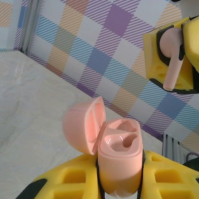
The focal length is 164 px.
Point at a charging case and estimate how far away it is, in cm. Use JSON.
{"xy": [119, 161], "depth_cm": 6.3}
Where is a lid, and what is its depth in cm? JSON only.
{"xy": [82, 128], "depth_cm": 6.5}
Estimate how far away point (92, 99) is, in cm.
8.6
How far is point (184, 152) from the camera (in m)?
0.66
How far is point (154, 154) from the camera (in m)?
0.08
